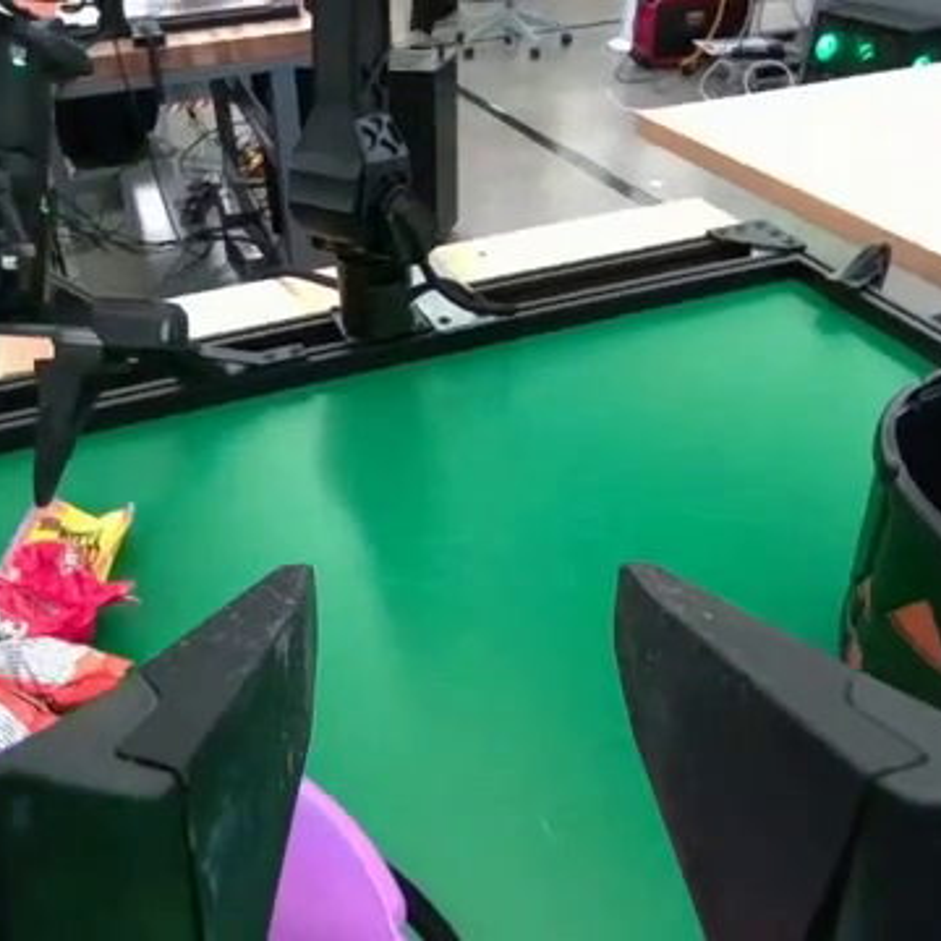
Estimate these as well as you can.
Tell me: right or left, which way does the red candy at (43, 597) have to move to be centred across the width of the photo?
Right

so is the yellow packet within 20 centimeters of the fingertips in a straight line or what?
No

